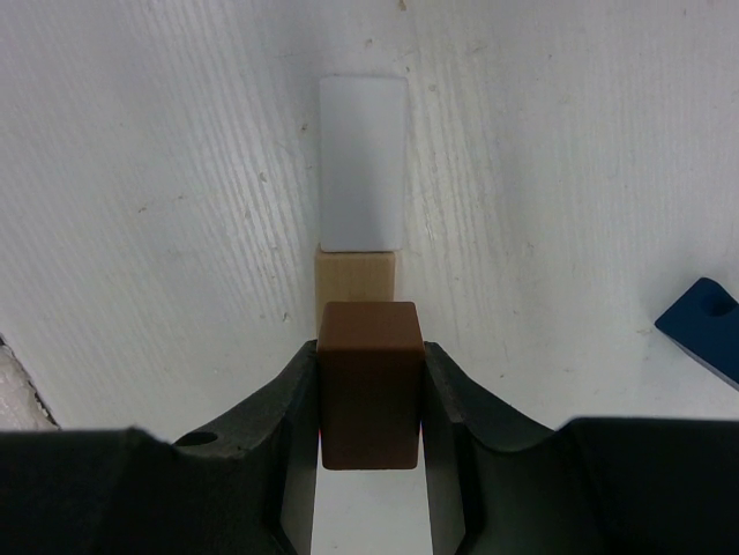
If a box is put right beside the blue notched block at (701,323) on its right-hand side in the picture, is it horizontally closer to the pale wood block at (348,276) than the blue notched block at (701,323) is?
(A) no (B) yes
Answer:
A
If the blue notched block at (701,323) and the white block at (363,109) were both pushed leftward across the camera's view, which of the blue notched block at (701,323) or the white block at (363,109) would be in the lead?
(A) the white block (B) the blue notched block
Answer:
A
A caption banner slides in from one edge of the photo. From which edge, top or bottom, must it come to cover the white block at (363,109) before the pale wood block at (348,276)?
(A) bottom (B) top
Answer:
B
